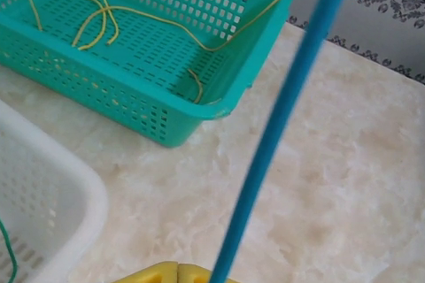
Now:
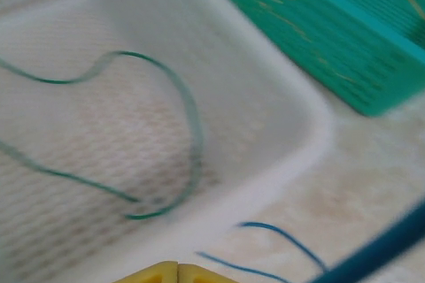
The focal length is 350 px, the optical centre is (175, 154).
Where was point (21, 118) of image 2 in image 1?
out of view
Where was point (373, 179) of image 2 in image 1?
[187, 205]
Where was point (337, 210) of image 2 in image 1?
[162, 244]
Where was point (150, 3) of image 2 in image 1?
out of view
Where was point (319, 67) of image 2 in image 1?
[116, 115]
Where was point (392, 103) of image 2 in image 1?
[182, 134]
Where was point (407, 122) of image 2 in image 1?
[205, 142]
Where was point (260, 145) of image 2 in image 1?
[63, 219]
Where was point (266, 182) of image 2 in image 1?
[50, 278]
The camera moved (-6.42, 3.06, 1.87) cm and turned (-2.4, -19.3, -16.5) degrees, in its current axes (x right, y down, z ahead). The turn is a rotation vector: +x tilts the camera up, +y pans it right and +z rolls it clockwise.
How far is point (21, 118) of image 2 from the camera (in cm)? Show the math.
Match in image 1: out of view, so can't triangulate
Estimated depth ~ 31.0 cm
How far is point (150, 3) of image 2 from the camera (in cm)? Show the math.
Match in image 1: out of view, so can't triangulate
Estimated depth ~ 30.8 cm
